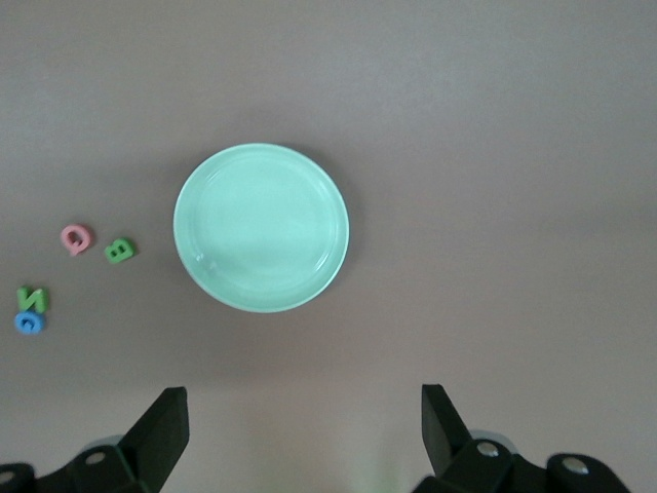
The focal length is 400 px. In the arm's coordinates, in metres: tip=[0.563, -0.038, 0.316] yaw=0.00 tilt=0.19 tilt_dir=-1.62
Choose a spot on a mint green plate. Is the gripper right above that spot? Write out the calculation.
Mint green plate: pixel (261, 221)
Going straight down, the gripper lands at: (320, 217)
Error right in the picture ≈ -0.070 m
Error up in the picture ≈ -0.005 m
Picture right, in the arm's axes = (cos(yaw), sin(yaw)) = (cos(0.00), sin(0.00)) = (1.000, 0.000)
Picture up, in the arm's axes = (-sin(yaw), cos(yaw)) = (0.000, 1.000)
Move = error right × picture right + error up × picture up = -0.070 × (1.000, 0.000) + (-0.005) × (0.000, 1.000) = (-0.070, -0.005) m
Goal = tip + move = (0.563, -0.038) + (-0.070, -0.005) = (0.493, -0.043) m
Length of the move = √((-0.070)² + (-0.005)²) = 0.070 m
Lined up (within 0.02 m)? 0.070 ≥ 0.02, so no
